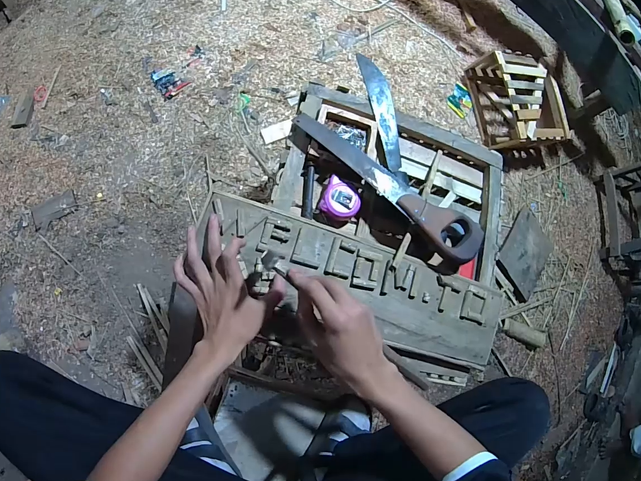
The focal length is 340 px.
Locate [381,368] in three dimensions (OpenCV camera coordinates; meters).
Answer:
(0.071, 0.139, 0.356)

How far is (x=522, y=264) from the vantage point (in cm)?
98.8

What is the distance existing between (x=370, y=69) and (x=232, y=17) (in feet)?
2.209

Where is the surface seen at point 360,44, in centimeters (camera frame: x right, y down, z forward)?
(15.3, -63.8, 100.1)

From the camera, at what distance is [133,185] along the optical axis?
807 millimetres

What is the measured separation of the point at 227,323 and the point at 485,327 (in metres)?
0.401

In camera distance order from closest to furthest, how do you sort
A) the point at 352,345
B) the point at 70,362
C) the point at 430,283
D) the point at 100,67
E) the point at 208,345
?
the point at 352,345, the point at 208,345, the point at 430,283, the point at 70,362, the point at 100,67

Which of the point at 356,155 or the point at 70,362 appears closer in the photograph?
the point at 356,155

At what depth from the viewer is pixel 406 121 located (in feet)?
1.825

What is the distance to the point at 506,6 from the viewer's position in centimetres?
107.0

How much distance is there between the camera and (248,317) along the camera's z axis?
41.3 cm

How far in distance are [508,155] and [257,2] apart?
40.94 inches

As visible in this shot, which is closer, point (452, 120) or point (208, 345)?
point (208, 345)

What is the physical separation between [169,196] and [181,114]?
0.809 ft

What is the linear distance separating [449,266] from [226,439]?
0.508m

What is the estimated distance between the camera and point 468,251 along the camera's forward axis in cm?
48.2

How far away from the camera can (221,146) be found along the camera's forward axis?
0.878 m

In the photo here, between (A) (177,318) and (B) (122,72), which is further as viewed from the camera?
(B) (122,72)

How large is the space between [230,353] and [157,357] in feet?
1.596

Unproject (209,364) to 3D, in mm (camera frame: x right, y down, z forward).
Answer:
(-130, 153, 383)

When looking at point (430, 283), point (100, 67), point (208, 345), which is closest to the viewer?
point (208, 345)

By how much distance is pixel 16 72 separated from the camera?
0.749 metres

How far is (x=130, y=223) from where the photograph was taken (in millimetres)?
800
